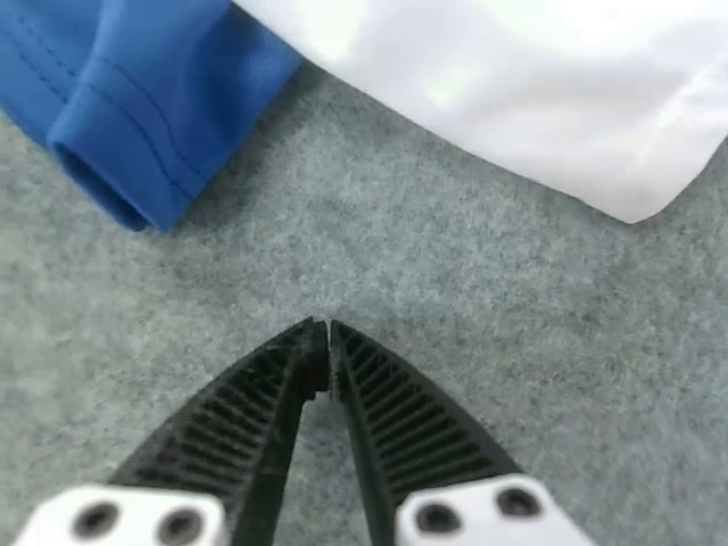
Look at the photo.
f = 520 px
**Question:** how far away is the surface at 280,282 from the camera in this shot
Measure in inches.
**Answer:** about 5.2 in

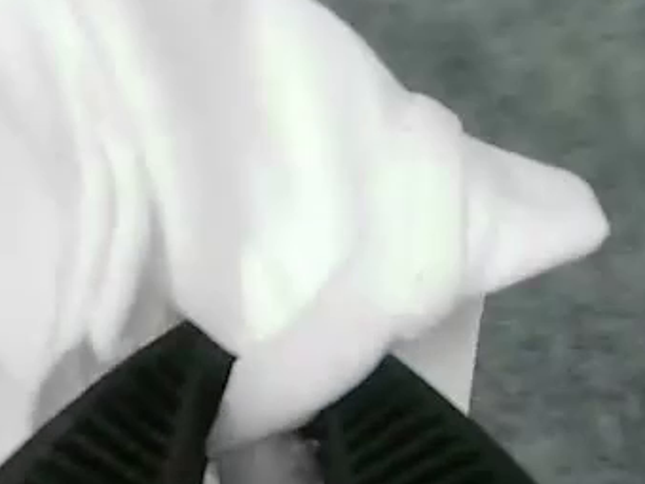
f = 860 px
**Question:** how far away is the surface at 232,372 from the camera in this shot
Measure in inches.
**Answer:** about 4.8 in

